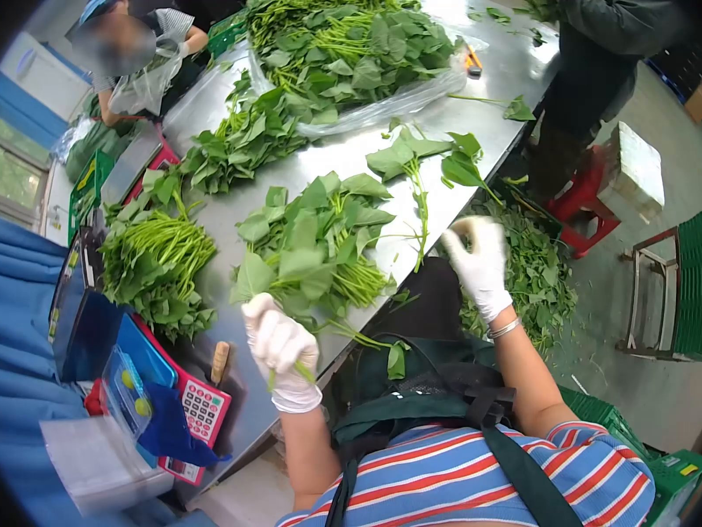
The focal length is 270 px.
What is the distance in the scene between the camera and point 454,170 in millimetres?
438

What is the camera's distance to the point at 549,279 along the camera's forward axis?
0.85 meters

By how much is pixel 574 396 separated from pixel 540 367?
895mm

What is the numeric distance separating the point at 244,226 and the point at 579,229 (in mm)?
1525

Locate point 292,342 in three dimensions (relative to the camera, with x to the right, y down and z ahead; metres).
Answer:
(-0.059, 0.079, 0.258)

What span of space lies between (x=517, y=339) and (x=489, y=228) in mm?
161

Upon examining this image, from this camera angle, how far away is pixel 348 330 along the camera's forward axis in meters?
0.43

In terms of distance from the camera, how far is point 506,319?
0.31m

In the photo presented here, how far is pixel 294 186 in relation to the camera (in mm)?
534

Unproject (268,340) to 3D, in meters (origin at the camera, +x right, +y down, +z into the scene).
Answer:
(-0.081, 0.075, 0.247)

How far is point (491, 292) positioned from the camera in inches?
12.64

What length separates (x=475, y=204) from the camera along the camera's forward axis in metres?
1.01

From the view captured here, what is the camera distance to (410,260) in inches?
17.12

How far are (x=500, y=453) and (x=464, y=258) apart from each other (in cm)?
24.4

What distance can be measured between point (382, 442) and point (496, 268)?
0.867 ft

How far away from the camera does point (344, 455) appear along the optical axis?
23.4 cm

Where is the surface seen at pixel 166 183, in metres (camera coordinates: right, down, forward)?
(-0.456, -0.198, 0.527)

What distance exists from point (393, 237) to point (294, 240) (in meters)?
0.17
